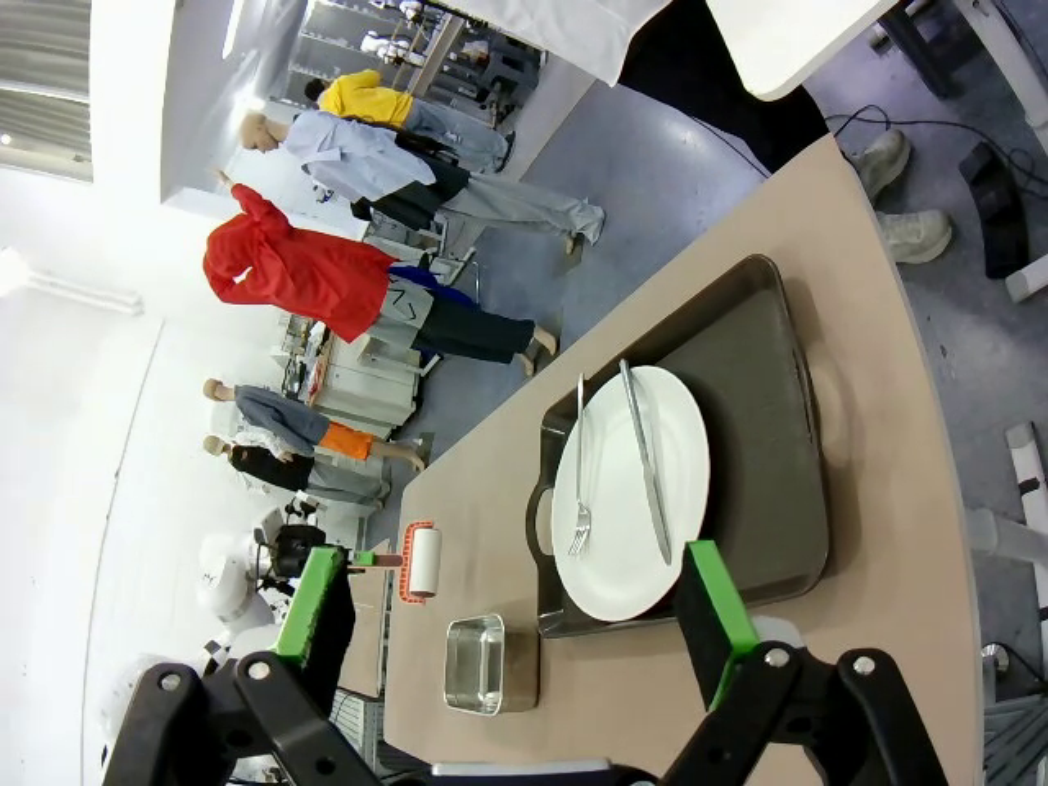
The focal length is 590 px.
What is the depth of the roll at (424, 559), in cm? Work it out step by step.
True size: about 10.7 cm
Opposite edges: (421, 597), (427, 528)
Size in the image = sqrt((427 - 421)^2 + (597 - 528)^2) = 69 px
Depth = focal length * true size / size in the image = 590 * 10.7 / 69 = 91.5 cm
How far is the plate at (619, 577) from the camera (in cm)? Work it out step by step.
True size: about 25.2 cm
Opposite edges: (599, 617), (661, 369)
Size in the image = sqrt((661 - 599)^2 + (617 - 369)^2) = 256 px
Depth = focal length * true size / size in the image = 590 * 25.2 / 256 = 58.1 cm
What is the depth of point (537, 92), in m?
3.92
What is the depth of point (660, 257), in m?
2.09
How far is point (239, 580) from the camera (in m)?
0.88
